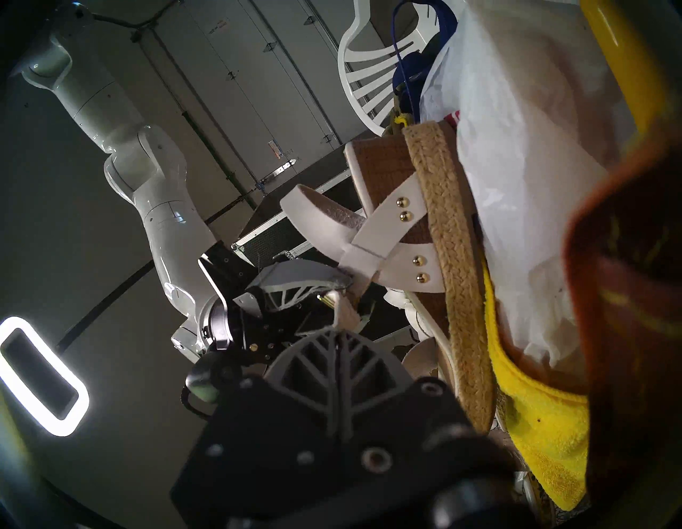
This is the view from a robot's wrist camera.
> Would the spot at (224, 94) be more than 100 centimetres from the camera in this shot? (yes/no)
yes
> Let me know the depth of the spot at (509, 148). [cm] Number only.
6.0
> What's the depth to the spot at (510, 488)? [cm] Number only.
4.1
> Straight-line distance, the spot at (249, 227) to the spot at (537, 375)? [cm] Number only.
140.6
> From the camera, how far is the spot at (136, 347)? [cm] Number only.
141.5
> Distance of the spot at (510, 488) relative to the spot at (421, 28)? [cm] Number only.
130.7
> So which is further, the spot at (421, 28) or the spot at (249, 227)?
spot at (249, 227)
